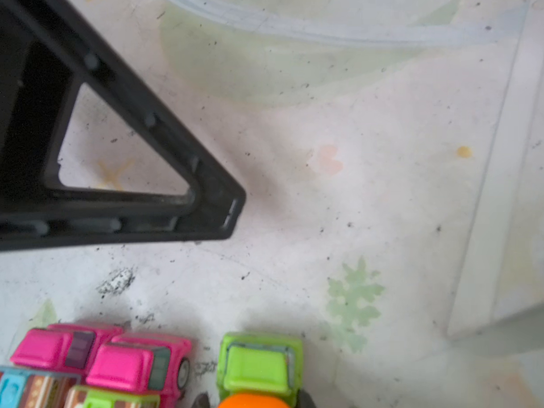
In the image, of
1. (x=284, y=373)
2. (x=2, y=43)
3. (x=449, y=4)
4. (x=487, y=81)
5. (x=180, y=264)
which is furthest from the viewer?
(x=449, y=4)

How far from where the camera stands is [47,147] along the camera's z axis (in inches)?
3.64

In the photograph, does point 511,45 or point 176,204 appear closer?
point 176,204

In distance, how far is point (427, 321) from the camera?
0.113 meters

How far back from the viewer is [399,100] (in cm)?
16.3

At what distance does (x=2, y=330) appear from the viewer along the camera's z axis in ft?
0.428

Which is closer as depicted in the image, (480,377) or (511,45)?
(480,377)

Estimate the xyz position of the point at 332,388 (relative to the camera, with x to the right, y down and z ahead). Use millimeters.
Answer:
(22, 63, 105)

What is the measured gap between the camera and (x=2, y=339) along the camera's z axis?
0.129 metres

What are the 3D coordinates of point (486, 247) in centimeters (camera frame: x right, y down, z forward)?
(8.4, 1.7, 12.2)

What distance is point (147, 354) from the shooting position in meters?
0.090

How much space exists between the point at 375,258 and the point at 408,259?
12 mm

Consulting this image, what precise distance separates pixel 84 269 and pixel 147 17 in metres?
0.183

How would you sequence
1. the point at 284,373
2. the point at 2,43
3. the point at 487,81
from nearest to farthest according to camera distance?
the point at 2,43 < the point at 284,373 < the point at 487,81

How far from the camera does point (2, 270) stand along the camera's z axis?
0.479 feet

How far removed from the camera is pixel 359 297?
0.391 ft

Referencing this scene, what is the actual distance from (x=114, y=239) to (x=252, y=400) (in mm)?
54

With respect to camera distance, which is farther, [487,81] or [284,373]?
[487,81]

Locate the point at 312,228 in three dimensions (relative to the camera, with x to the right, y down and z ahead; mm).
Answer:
(18, 11, 136)

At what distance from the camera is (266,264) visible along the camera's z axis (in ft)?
0.427

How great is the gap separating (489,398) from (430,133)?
0.345 ft

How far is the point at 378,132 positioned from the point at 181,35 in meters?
0.149

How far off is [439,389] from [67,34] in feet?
0.463
